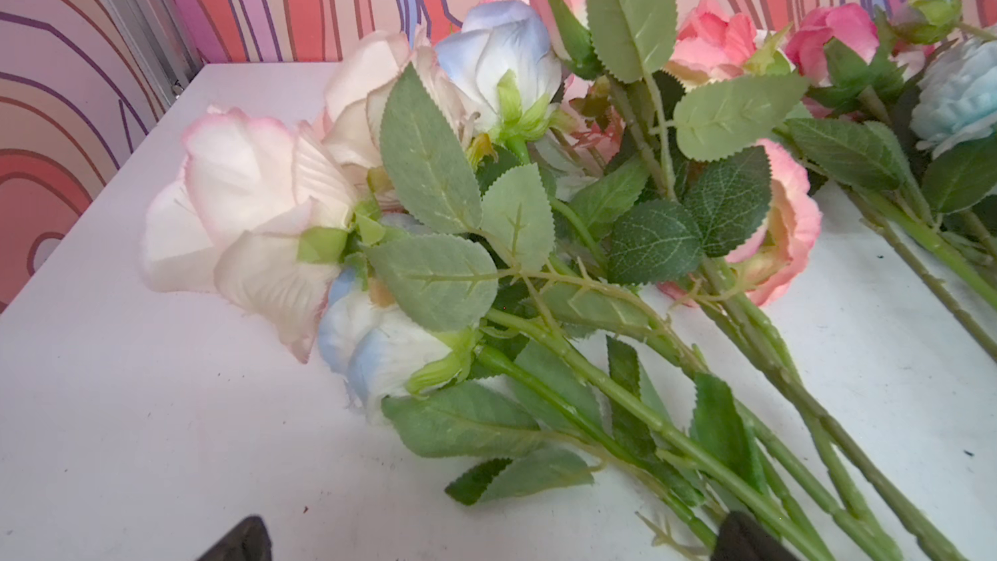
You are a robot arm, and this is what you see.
If the bud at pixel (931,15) were shoved to the left across the picture, would it head toward the edge or the middle?
Answer:
the middle
Which side of the image has the bud in it, right or left?
Answer:
right
